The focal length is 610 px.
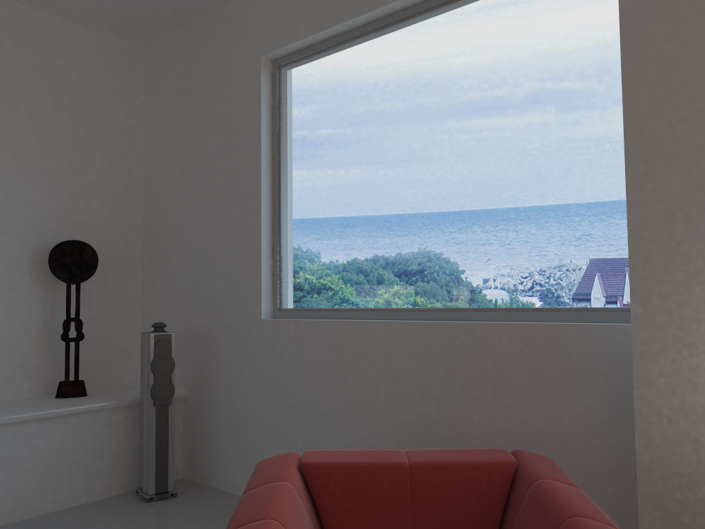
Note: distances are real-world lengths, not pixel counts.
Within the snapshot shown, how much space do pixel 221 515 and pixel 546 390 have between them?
2187 millimetres

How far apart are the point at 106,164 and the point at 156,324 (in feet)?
5.02

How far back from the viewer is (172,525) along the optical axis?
360 centimetres

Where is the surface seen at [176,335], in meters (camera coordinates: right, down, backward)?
(-1.36, 0.55, -4.72)

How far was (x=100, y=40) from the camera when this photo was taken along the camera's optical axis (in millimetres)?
4905

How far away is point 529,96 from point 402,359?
4.95 ft

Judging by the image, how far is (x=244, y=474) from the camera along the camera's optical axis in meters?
4.14

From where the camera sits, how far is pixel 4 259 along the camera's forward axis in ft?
14.1

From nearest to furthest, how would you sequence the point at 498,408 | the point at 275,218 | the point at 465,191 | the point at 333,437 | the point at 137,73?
1. the point at 498,408
2. the point at 465,191
3. the point at 333,437
4. the point at 275,218
5. the point at 137,73

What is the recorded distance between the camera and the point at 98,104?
4.86 m

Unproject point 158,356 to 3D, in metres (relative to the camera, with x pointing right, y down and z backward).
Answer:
(-1.31, 0.62, -4.11)

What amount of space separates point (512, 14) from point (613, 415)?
2008 millimetres

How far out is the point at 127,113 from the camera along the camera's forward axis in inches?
199

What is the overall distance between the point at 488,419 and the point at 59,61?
4049 millimetres

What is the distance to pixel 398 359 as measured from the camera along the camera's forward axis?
132 inches

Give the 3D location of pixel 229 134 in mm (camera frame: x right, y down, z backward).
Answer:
(-884, -933, -4390)

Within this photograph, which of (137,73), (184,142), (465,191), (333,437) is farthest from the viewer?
(137,73)

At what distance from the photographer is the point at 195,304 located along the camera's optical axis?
4.57 metres

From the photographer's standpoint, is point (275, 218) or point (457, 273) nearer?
point (457, 273)

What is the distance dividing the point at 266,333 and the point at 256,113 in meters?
1.51

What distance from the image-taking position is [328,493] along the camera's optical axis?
2131 millimetres

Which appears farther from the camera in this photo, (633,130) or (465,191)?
(465,191)

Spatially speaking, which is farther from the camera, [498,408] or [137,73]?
[137,73]
